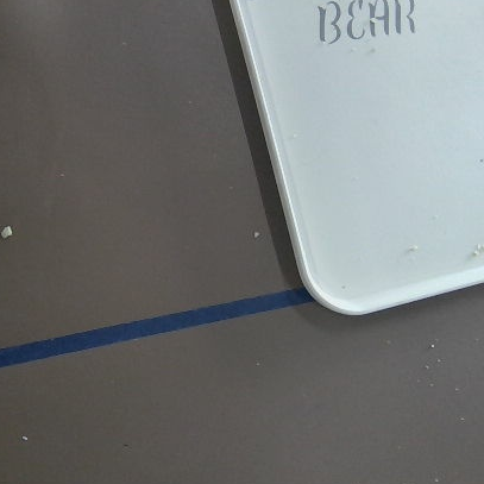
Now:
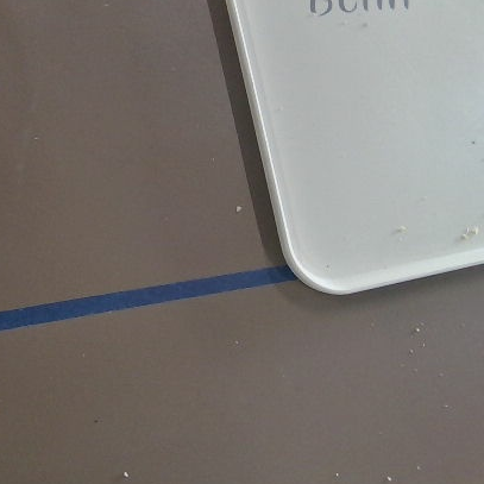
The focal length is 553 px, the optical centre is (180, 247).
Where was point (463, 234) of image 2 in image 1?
[474, 251]
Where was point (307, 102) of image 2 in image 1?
[319, 129]
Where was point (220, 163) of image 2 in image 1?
[237, 191]
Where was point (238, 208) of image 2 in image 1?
[256, 234]
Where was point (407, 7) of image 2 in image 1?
[413, 31]
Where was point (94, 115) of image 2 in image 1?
[115, 150]
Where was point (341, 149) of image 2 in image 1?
[353, 172]
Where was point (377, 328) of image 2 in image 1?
[393, 346]
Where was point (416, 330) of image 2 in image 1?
[431, 346]
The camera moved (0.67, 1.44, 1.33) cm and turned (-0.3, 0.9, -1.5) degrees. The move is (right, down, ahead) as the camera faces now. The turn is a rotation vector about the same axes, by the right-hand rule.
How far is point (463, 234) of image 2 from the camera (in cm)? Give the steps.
Match in image 1: (474, 251)
Lens distortion: small
With the camera's turn undone = (474, 251) rotated by (0.3, -0.9, 1.5) degrees = (463, 256)
Parallax in y = 256 - 234 = 22 px
Pixels from centre = 256 - 247 = 9 px
Depth = (focal length · move down - pixels from centre · move ahead) / parallax = (553 · 1.44 - 9 · 1.33) / 22 = (796.32 - 11.97) / 22 = 784.35 / 22 = 35.7 cm
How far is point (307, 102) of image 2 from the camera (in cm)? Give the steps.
Match in image 1: (319, 129)
Lens distortion: small
With the camera's turn undone = (319, 129) rotated by (0.3, -0.9, 1.5) degrees = (313, 130)
Parallax in y = 130 - 102 = 28 px
Pixels from centre = 130 - 247 = -117 px
Depth = (focal length · move down - pixels from centre · move ahead) / parallax = (553 · 1.44 - (-117) · 1.33) / 28 = (796.32 - (-155.61)) / 28 = 951.93 / 28 = 34.0 cm
